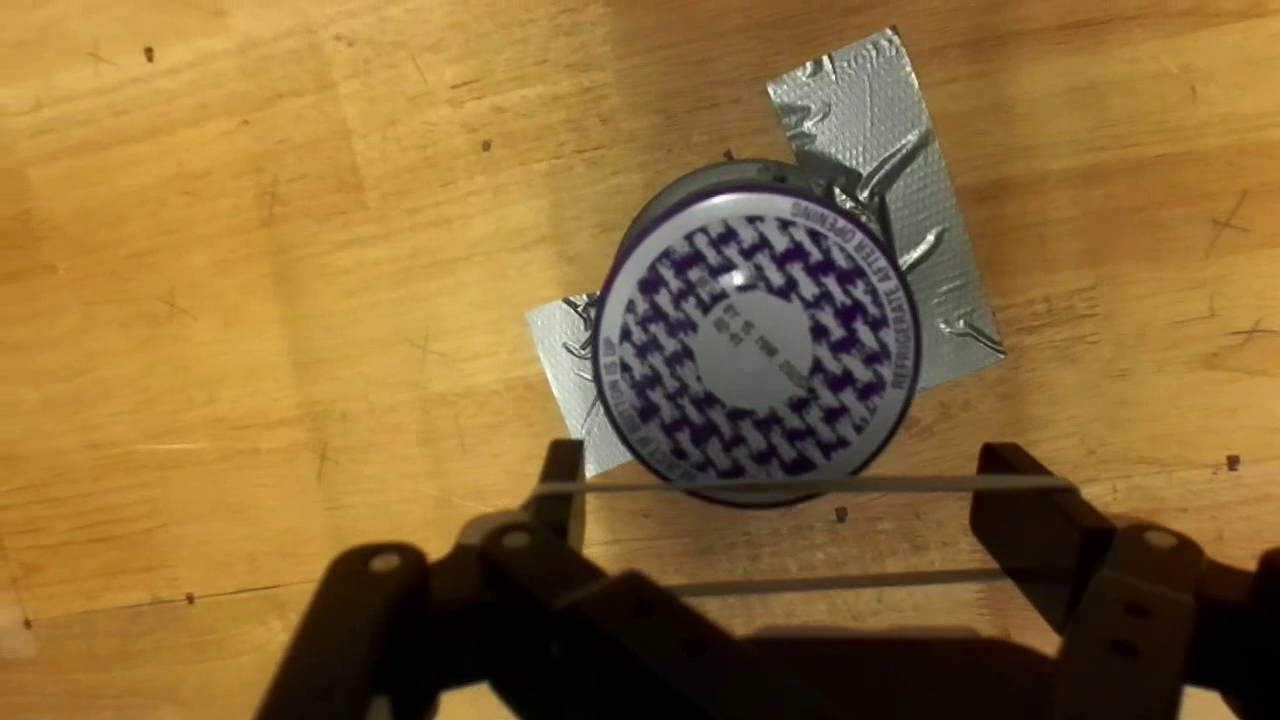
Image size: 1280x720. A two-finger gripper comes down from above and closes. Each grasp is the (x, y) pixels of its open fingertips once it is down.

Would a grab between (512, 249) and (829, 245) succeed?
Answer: No

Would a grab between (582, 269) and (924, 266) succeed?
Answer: Yes

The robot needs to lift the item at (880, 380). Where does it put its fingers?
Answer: [[571, 360], [939, 308]]

